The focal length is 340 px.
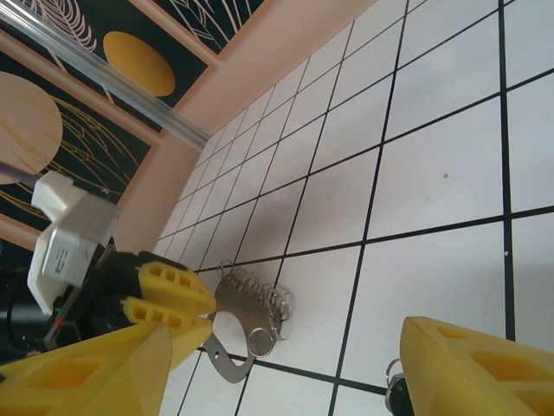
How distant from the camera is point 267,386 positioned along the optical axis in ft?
0.864

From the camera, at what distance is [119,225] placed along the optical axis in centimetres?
80.0

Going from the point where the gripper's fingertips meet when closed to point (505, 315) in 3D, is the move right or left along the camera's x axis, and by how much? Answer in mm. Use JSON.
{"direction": "right", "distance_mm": 108}

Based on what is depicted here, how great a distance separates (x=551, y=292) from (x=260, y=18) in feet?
2.014

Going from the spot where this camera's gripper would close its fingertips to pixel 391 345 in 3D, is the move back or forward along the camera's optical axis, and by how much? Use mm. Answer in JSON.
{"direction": "forward", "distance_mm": 108}

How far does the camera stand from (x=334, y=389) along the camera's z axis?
216 mm

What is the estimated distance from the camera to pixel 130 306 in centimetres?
22.6

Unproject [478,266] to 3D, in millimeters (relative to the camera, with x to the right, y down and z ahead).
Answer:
(110, 30, 185)

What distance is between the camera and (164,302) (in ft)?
0.844

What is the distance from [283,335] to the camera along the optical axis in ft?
0.921

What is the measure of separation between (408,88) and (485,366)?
0.988 feet

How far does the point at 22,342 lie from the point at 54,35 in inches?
32.25

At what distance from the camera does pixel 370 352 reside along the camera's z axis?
210mm

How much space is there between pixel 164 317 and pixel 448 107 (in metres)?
0.263

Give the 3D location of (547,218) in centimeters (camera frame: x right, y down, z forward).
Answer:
(13.6, 0.4, 17.1)

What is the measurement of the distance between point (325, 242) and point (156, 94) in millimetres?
750

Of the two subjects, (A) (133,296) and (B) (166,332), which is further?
(A) (133,296)

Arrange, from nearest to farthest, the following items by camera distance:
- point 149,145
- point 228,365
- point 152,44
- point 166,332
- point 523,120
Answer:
point 166,332 < point 523,120 < point 228,365 < point 152,44 < point 149,145

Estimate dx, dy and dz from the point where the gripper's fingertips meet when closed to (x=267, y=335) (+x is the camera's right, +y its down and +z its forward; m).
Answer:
(-0.010, 0.072, 0.200)

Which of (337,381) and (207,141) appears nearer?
(337,381)

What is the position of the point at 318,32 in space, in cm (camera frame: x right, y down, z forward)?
(7.3, -30.9, 58.7)

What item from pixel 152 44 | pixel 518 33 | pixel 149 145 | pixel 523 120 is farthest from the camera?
pixel 149 145

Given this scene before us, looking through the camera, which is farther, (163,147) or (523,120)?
(163,147)

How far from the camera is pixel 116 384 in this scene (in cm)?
6.6

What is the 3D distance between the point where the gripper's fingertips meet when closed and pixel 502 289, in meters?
0.135

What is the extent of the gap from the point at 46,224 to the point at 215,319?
550 mm

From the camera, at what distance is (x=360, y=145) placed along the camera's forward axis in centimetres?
33.5
